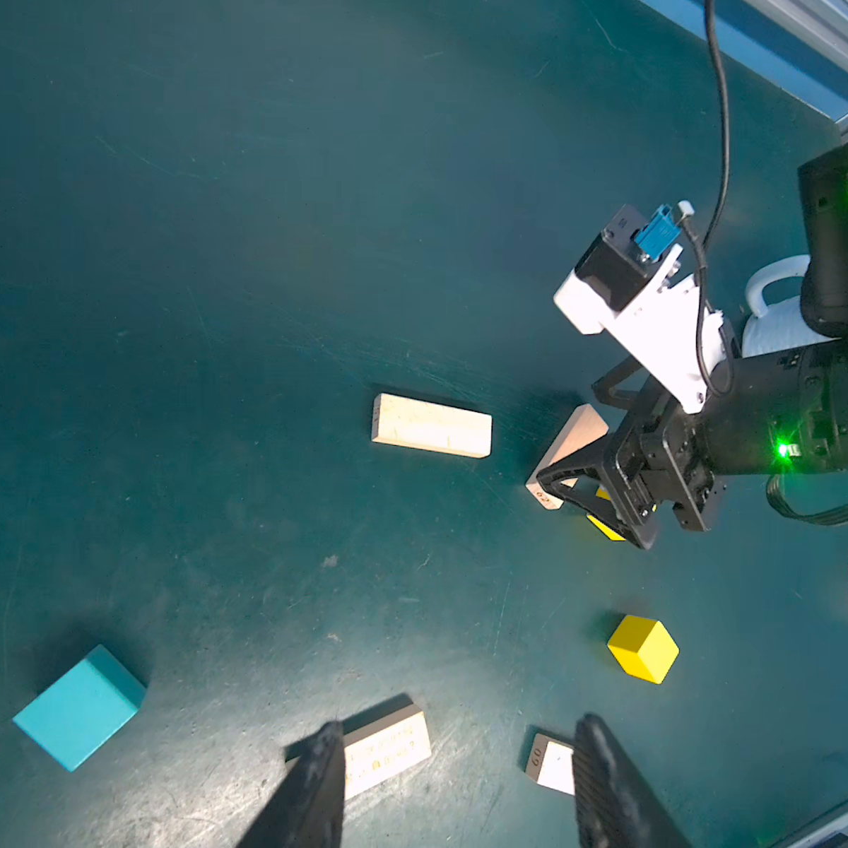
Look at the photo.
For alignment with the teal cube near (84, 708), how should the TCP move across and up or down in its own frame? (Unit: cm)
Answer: 15.0cm left and 7.9cm down.
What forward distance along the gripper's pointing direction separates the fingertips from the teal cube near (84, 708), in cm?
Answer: Around 7.2cm.
